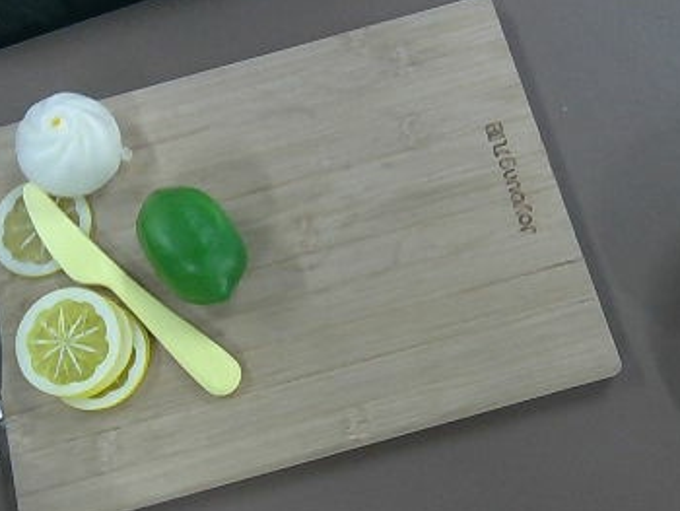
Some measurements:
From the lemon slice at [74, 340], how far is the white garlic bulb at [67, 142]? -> Just about 4 in.
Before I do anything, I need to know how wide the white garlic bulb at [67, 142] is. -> Just about 2 in.
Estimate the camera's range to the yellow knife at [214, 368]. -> About 19 in.
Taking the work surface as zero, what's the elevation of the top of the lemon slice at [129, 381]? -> Its top is 1 in up.
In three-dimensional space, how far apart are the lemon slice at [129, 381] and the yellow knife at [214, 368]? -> Around 2 in.
